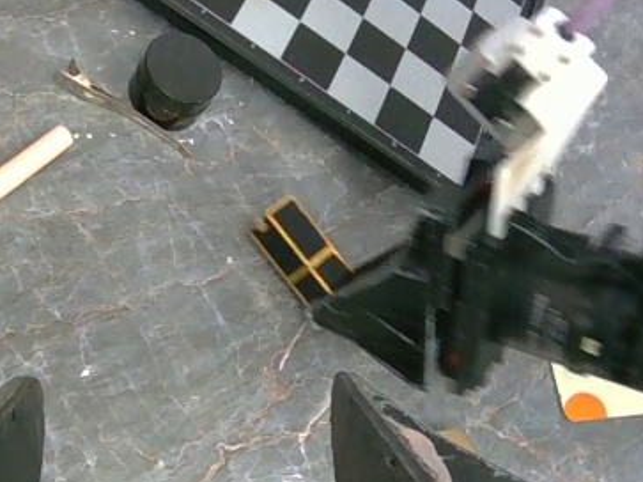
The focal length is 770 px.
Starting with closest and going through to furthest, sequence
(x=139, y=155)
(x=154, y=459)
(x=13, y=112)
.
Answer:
(x=154, y=459) < (x=13, y=112) < (x=139, y=155)

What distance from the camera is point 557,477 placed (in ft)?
1.617

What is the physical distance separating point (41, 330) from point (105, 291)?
0.131 feet

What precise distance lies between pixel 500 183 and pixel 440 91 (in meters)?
0.228

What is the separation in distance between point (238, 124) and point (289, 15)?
79 millimetres

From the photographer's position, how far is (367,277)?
0.382 m

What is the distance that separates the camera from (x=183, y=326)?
40.0 cm

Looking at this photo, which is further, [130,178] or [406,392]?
[406,392]

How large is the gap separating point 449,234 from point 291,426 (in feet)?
0.491

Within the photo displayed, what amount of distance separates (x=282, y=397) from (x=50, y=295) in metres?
0.137

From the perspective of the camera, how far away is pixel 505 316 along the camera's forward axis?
33.4 centimetres

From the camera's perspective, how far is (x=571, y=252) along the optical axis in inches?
12.99

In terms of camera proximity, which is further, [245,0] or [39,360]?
[245,0]

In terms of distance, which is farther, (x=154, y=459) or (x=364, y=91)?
(x=364, y=91)

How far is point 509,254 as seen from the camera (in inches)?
12.79

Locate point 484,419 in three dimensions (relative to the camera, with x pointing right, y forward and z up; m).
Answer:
(0.097, 0.481, -0.109)

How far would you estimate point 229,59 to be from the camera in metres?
0.468

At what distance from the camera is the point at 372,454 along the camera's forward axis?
4.40 inches

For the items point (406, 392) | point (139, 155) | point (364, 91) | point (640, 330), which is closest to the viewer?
point (640, 330)

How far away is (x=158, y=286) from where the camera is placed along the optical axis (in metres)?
0.401

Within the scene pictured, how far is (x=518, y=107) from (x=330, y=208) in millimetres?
192

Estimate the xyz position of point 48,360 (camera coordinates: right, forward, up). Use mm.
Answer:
(-134, 356, -58)

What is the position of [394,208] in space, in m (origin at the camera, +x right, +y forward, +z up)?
(0.043, 0.504, 0.020)
